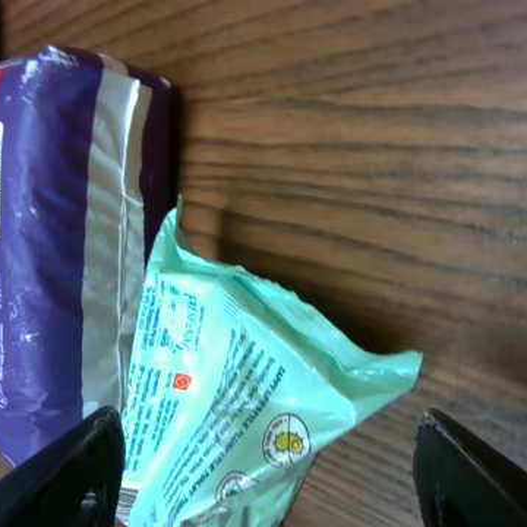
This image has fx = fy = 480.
(1) I'm aiming for the purple bag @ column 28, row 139: left or right from here?
Solution: left
(2) I need the distance from the fingertips to the teal packet.
Solution: 2.2cm
(3) Distance of the purple bag from the lens?
Solution: 12.5cm
